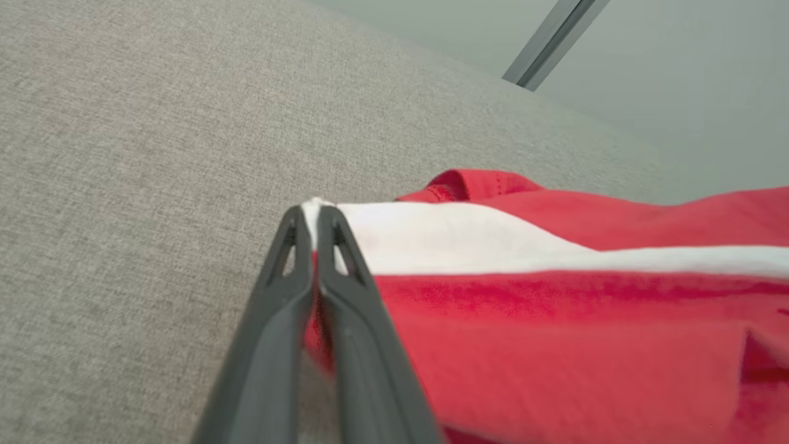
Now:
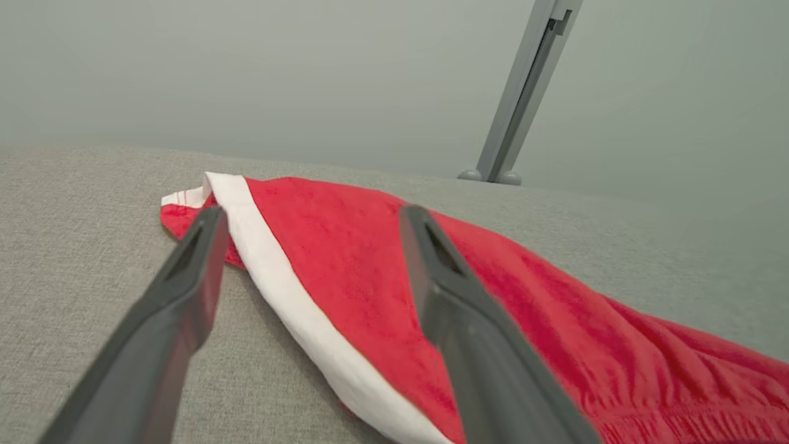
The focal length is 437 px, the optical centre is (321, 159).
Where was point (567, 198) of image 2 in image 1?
[598, 120]
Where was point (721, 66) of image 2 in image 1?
[764, 47]
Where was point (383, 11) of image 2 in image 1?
out of view
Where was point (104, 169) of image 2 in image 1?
out of view
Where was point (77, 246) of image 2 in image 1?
[80, 0]
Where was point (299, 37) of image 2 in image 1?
out of view
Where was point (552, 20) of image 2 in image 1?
out of view
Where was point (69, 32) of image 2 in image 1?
out of view
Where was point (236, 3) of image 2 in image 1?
out of view
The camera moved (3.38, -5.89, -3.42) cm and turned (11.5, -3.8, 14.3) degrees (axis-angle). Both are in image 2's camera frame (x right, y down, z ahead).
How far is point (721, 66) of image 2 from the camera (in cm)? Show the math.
In image 1: (764, 47)
Lens distortion: too large to triangulate
Depth by eye ≈ 59.2 cm
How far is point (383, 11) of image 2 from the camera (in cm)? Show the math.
In image 1: out of view, so can't triangulate
Depth by eye ≈ 56.1 cm
